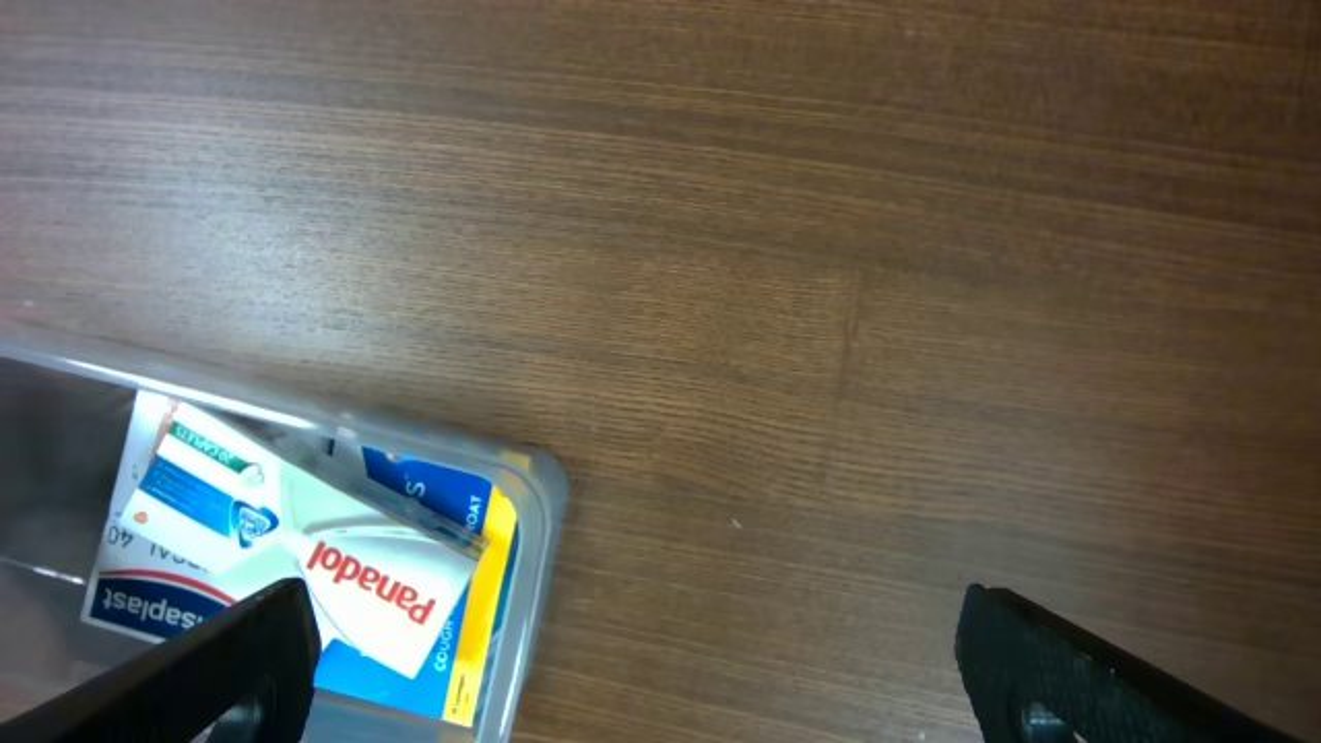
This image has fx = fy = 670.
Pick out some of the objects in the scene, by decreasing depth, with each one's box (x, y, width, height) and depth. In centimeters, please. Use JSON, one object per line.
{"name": "clear plastic bin", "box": [0, 324, 568, 419], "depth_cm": 31.0}
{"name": "blue and yellow box", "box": [316, 444, 202, 282], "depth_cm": 25.9}
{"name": "white Elastoplast box", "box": [85, 396, 392, 281], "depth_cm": 23.3}

